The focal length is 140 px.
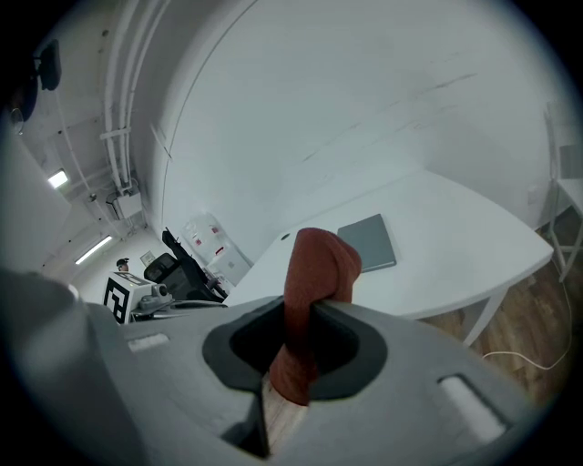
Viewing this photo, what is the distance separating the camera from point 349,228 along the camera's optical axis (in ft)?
1.442

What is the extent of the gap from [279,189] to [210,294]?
3.628 feet

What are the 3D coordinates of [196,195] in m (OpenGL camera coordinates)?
(-1.068, 0.387, -1.331)

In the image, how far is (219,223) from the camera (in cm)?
137.5

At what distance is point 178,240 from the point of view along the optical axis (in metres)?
2.458

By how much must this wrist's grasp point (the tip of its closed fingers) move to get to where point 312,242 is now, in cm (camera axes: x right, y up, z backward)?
(2.4, 4.3, -0.1)

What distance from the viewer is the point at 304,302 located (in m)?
0.094

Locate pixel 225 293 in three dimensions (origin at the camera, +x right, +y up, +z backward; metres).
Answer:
(-0.529, -0.507, -0.973)

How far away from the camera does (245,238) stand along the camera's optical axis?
1.284m

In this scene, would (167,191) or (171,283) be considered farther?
(167,191)

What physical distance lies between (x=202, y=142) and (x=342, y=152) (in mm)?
1123

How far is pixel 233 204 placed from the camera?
3.685ft

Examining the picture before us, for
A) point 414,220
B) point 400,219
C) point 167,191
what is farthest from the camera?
point 167,191

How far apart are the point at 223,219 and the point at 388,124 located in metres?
1.456

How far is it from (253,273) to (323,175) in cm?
62.3

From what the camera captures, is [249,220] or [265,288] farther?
[249,220]

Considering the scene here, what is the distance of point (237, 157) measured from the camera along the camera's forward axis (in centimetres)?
87.3

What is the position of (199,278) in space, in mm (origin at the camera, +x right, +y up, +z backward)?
(-863, -453, -1110)

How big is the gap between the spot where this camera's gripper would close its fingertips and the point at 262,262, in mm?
627

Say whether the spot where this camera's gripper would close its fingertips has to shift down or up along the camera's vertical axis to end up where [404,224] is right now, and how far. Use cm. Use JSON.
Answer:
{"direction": "up", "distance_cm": 6.8}

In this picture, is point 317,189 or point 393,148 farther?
point 317,189

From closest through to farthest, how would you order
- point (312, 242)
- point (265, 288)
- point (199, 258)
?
1. point (312, 242)
2. point (265, 288)
3. point (199, 258)

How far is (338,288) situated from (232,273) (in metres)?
1.460

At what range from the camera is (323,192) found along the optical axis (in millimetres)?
743

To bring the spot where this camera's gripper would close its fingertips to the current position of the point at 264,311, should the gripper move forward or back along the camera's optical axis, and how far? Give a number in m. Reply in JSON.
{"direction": "back", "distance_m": 0.025}

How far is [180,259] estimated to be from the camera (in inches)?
41.24

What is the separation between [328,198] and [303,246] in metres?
0.697
